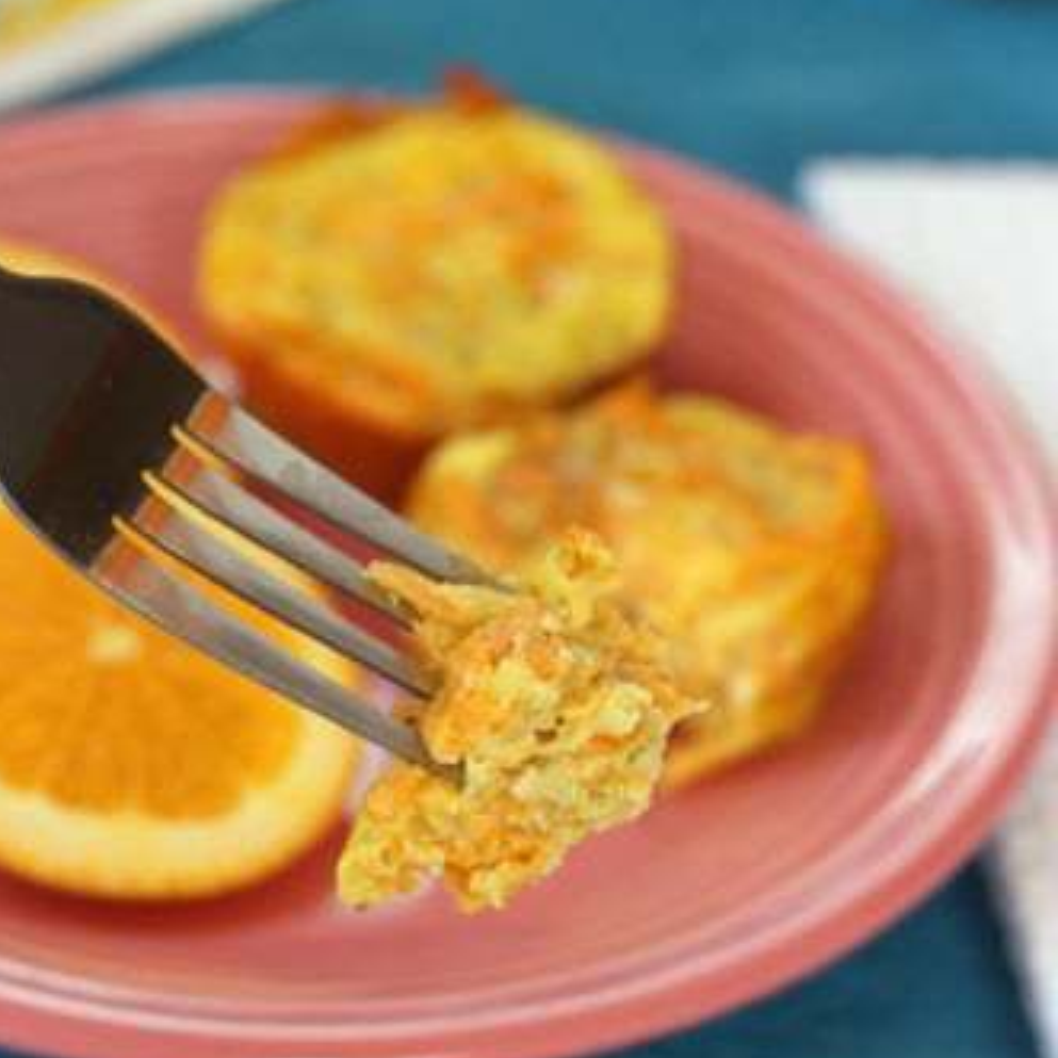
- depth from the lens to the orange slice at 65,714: 649 millimeters
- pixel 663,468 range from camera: 693 millimeters
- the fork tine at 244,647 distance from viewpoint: 598 millimeters
